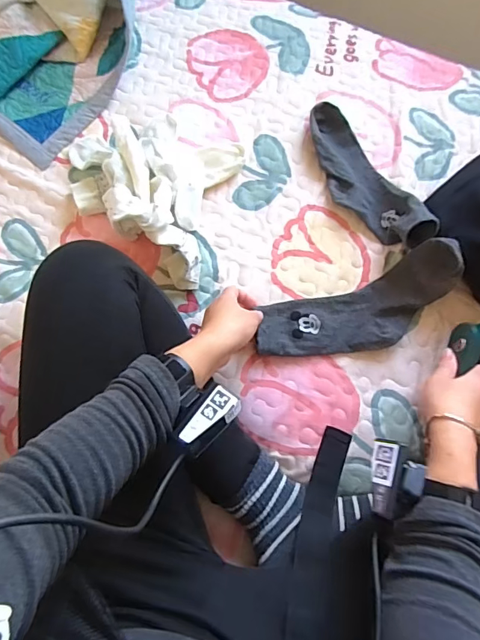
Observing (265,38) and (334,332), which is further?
(265,38)

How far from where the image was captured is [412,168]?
25.95 inches

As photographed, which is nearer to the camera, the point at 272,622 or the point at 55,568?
the point at 55,568

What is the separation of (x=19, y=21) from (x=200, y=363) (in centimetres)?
61.4

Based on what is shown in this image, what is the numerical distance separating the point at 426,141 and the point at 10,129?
629 mm

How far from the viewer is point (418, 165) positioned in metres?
0.662

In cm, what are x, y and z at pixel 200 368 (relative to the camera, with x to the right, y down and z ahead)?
(-4.0, 4.7, 45.3)

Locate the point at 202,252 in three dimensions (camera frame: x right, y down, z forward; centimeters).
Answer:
(-5.2, -9.4, 61.9)

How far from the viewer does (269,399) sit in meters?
0.579

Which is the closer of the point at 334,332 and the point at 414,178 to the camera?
the point at 334,332

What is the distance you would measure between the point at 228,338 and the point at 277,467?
0.172m

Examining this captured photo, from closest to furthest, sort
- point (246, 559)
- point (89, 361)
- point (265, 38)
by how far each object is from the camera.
point (89, 361)
point (246, 559)
point (265, 38)

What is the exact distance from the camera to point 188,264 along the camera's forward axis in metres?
0.571

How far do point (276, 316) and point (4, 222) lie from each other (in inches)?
16.03

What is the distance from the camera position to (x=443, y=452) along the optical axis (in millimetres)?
443

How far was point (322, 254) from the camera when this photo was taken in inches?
24.61

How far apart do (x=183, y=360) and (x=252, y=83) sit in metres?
0.493

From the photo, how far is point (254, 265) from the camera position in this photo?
61.9 centimetres

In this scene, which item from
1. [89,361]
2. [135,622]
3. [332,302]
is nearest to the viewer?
[135,622]

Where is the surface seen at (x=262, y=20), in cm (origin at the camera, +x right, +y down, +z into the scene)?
(3.8, -50.4, 73.5)

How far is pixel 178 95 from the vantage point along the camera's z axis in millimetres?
695

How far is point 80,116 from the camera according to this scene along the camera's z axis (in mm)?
676

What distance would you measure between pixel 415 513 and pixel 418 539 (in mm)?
19
